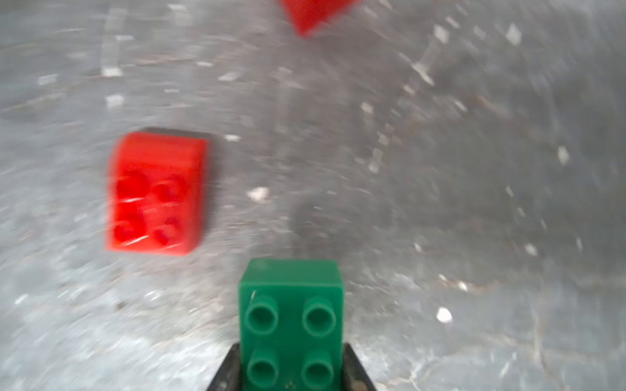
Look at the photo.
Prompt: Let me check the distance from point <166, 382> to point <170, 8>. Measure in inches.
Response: roughly 7 in

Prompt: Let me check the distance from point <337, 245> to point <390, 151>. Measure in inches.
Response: roughly 2 in

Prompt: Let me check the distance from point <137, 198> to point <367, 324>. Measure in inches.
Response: roughly 5 in

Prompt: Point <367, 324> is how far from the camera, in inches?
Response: roughly 5 in

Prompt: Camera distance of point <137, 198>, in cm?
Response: roughly 10 cm

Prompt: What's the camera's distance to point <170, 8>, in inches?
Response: roughly 5 in

